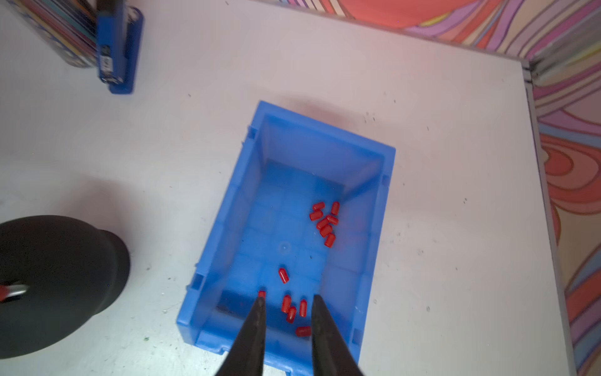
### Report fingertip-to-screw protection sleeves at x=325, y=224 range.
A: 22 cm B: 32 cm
A

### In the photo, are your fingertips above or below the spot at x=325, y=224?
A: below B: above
A

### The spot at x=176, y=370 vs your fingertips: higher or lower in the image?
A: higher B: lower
B

